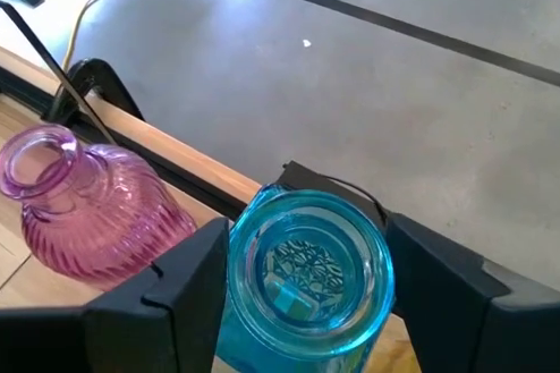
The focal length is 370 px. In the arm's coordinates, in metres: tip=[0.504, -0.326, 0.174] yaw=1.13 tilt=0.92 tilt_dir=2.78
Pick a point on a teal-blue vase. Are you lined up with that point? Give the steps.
Teal-blue vase: pixel (308, 270)
Spot straight below the gripper: (309, 231)
Offset right in the image ≈ -0.001 m
Offset up in the image ≈ -0.010 m
Image right, in the arm's axes = (cos(yaw), sin(yaw)) = (cos(1.13), sin(1.13)) = (0.427, 0.904)
Image up, in the arm's axes = (-sin(yaw), cos(yaw)) = (-0.904, 0.427)
Move = offset right × image right + offset up × image up = -0.001 × (0.427, 0.904) + (-0.010) × (-0.904, 0.427) = (0.009, -0.005) m
Target = tip + move = (0.504, -0.326) + (0.009, -0.005) = (0.513, -0.331) m
Distance to move = √(0.009² + (-0.005)²) = 0.010 m
Lined up (within 0.02 m)? 0.010 < 0.02, so yes
